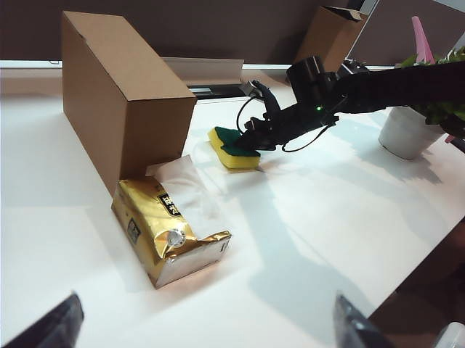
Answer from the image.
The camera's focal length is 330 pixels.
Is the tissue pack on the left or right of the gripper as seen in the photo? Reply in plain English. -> From what I can see, left.
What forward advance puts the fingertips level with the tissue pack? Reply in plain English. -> Estimated 8.6 inches.
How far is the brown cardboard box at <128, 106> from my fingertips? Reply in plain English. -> 12.4 inches.
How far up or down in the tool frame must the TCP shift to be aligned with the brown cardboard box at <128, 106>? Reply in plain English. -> Move the gripper 1.3 inches down.
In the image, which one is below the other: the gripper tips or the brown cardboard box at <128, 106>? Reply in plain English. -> The gripper tips appear below the brown cardboard box at <128, 106> in the image.
